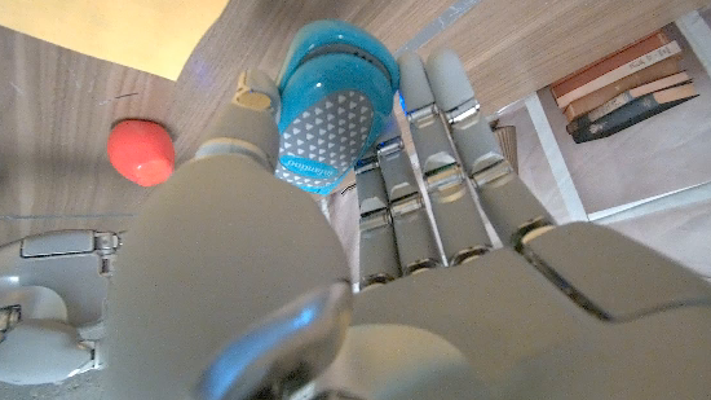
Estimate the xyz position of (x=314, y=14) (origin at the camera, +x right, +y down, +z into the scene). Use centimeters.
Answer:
(-3.2, -13.3, 22.4)

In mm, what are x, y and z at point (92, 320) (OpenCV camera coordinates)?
(-241, 101, 268)

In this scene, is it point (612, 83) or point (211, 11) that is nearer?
point (211, 11)

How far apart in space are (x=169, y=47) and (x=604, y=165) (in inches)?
19.63

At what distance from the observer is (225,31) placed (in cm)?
22.2

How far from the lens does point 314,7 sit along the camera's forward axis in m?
0.219

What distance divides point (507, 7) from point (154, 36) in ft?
0.969

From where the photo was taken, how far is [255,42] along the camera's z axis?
9.35 inches

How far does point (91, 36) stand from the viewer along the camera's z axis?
195 mm

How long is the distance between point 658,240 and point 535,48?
0.843 feet

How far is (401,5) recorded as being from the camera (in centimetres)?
23.5

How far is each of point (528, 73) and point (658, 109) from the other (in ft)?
0.495

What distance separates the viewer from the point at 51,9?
174 mm

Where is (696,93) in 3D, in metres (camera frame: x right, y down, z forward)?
(0.388, -0.111, 0.322)

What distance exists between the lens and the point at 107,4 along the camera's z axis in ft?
0.588

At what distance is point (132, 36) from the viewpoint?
0.202 metres

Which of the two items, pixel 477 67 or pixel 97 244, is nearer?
pixel 97 244

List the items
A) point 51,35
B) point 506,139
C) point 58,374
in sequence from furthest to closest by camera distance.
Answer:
point 506,139 > point 58,374 > point 51,35

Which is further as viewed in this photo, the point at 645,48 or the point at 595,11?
the point at 645,48

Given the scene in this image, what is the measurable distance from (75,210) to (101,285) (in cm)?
29.0

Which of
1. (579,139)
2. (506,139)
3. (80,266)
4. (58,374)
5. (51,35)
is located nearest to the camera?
(51,35)

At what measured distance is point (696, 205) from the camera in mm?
320

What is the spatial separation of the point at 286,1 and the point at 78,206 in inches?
18.79
